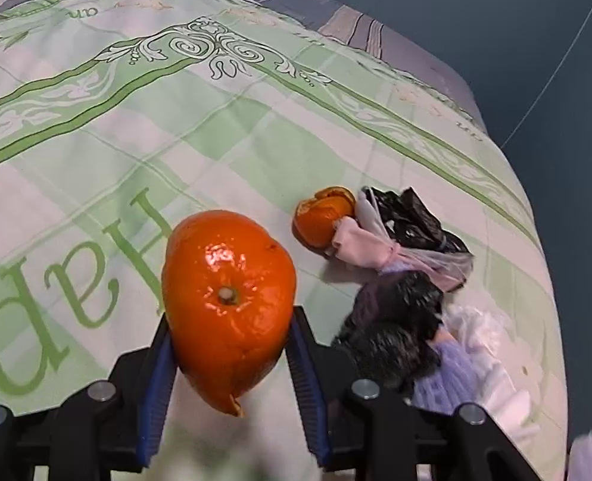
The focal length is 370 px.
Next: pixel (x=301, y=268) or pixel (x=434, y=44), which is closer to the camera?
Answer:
Pixel (x=301, y=268).
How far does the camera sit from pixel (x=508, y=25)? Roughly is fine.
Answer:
1192 millimeters.
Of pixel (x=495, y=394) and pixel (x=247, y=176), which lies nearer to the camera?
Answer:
Pixel (x=495, y=394).
